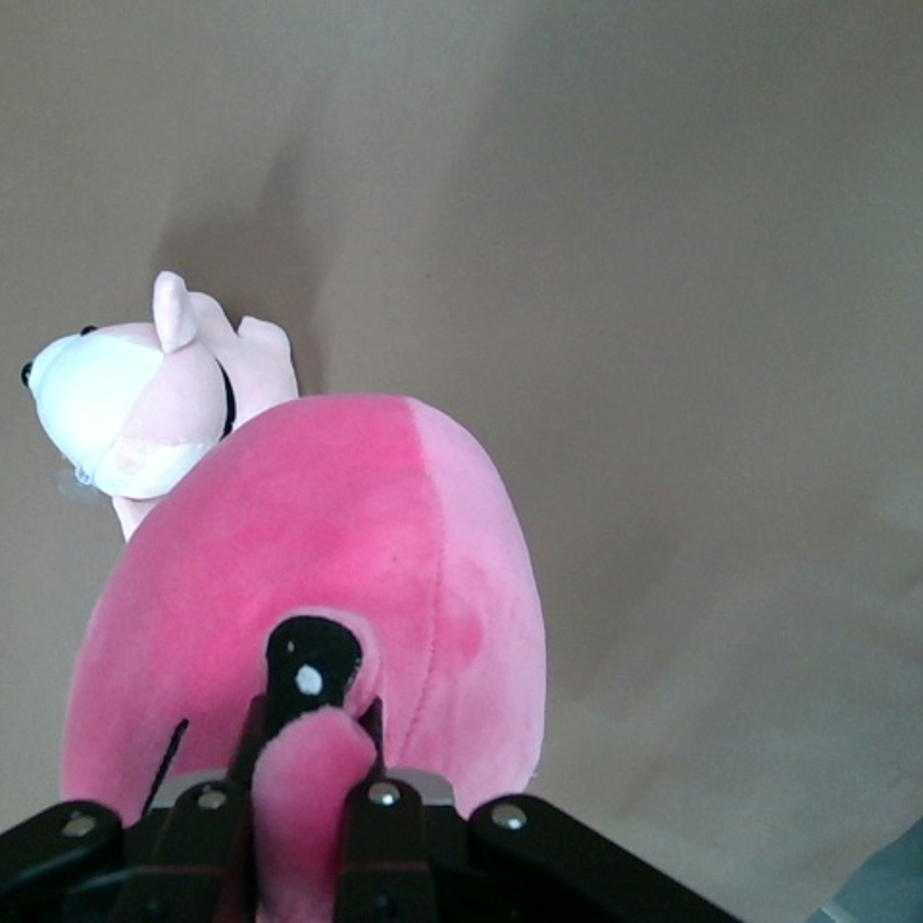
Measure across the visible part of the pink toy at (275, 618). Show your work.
True span ~ 13.4 cm
Edges: (134, 531), (529, 775)
Span in pixels = sqrt((529 - 134)**2 + (775 - 531)**2) = 464 px
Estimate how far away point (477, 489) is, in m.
0.214
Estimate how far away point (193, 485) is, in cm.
21.4
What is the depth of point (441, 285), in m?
0.537
